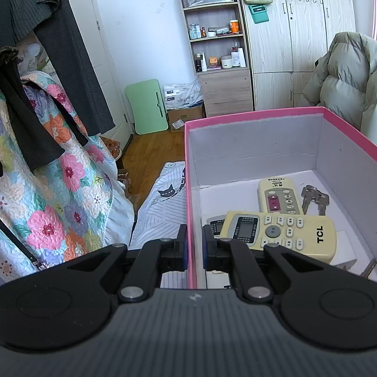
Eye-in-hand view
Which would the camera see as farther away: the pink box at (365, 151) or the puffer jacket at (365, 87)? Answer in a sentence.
The puffer jacket is the farther one.
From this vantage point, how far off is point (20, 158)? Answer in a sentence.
The camera is 0.548 m from point (20, 158).
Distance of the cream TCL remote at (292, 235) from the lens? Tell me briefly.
Close to 0.193 m.
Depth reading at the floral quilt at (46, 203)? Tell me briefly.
Around 0.602 m.
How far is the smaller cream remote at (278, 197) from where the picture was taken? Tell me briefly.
Depth: 0.260 m.
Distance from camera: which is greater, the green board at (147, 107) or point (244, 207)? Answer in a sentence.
I'd go with the green board at (147, 107).
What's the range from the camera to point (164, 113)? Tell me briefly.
About 2.198 m from the camera.
